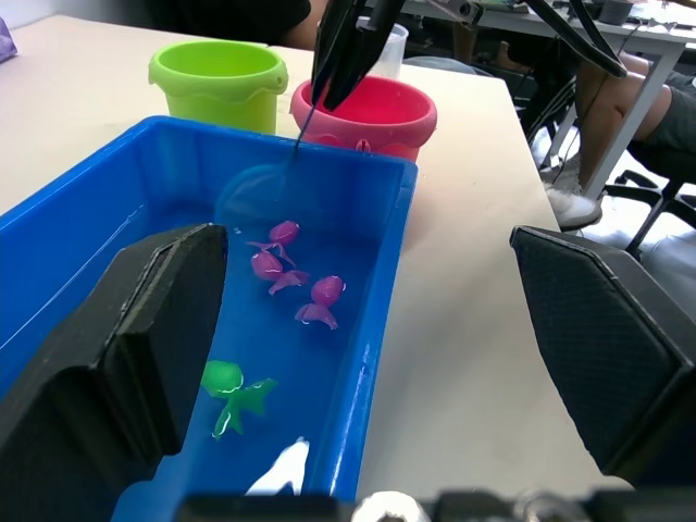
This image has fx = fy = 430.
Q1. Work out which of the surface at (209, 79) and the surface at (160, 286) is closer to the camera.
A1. the surface at (160, 286)

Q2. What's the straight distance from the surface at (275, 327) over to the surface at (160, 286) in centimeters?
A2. 18.0 centimeters

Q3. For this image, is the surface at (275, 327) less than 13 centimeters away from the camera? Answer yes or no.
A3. no

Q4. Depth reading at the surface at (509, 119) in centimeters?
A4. 55.6 centimeters

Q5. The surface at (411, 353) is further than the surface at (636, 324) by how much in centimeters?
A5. 18.4 centimeters

